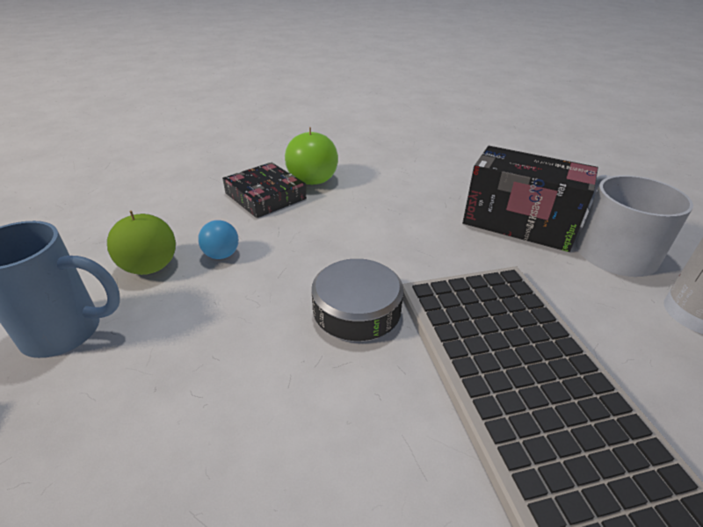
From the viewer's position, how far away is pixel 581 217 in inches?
18.52

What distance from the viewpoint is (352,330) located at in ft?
1.237

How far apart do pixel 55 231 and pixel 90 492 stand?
201mm

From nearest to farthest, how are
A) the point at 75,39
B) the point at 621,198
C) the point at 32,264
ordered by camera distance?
the point at 32,264
the point at 621,198
the point at 75,39

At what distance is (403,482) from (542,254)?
1.037 ft

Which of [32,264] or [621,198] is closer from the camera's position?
[32,264]

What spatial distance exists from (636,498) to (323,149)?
0.479 m

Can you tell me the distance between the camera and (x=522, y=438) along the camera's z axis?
0.304 m

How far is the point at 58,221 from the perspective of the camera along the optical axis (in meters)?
0.541

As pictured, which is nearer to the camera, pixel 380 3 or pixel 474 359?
pixel 474 359

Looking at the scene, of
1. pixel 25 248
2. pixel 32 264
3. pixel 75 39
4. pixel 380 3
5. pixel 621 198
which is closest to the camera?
pixel 32 264

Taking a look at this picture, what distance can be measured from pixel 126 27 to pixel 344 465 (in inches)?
67.62

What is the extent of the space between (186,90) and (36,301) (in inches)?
29.69

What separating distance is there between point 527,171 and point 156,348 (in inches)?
16.54

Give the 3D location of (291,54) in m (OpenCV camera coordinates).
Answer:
(-0.170, -0.591, 1.228)

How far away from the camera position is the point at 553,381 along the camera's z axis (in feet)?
1.122

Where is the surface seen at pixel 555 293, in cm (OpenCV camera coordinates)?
(20.8, 3.1, 44.4)

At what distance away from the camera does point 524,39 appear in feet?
4.600

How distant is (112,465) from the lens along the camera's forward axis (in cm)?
30.0

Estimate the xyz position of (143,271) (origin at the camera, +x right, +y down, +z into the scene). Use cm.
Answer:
(-21.1, 0.8, 44.1)

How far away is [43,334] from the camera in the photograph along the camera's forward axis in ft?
1.177

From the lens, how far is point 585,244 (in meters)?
0.487

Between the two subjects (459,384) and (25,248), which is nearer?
(459,384)
